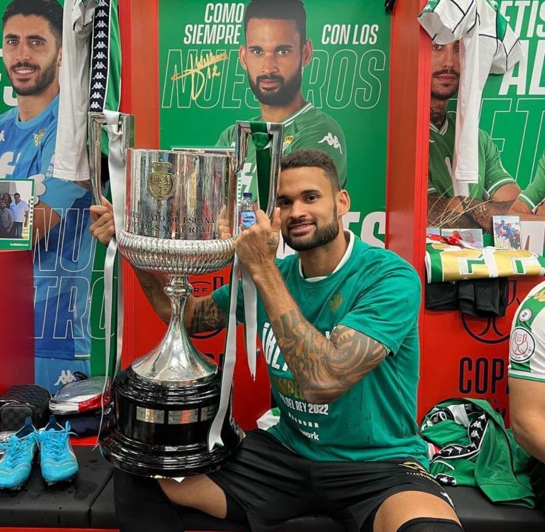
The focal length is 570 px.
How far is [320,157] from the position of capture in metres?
1.47

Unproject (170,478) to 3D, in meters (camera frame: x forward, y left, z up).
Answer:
(1.31, 0.24, -0.49)

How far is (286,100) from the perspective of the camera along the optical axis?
7.97 ft

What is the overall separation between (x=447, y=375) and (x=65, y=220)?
1737 millimetres

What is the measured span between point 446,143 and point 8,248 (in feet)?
6.36

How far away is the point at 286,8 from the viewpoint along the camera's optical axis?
2373 mm

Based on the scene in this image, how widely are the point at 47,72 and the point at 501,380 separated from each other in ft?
7.49

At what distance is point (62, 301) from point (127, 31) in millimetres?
1199

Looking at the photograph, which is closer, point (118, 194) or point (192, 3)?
point (118, 194)

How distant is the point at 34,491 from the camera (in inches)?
61.0

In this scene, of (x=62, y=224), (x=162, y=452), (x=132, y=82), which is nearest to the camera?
(x=162, y=452)

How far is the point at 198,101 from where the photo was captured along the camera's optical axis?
242 centimetres

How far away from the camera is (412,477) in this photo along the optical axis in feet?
4.31

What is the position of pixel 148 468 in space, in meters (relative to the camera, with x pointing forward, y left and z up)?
(1.26, 0.28, -0.45)

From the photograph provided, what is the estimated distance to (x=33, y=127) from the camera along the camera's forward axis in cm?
251

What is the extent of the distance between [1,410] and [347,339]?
4.50 ft

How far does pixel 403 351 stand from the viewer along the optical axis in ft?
4.66

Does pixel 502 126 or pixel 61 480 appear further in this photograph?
pixel 502 126

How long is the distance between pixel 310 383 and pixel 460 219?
1.41 m

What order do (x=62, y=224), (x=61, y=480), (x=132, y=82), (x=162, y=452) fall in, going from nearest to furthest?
(x=162, y=452), (x=61, y=480), (x=132, y=82), (x=62, y=224)

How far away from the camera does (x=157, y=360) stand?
1361 mm

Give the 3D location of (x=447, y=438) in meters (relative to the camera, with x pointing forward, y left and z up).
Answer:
(1.91, -0.59, -0.58)

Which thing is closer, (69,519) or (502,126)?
(69,519)
